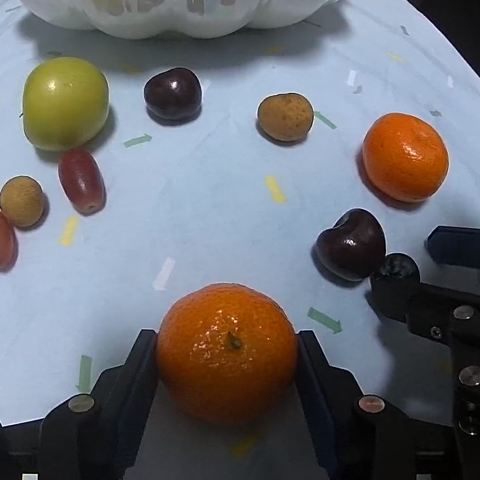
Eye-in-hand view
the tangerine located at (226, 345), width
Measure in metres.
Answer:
0.044 metres
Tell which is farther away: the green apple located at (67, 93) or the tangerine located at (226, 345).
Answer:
The green apple
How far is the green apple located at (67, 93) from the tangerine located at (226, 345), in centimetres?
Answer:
12.5 centimetres
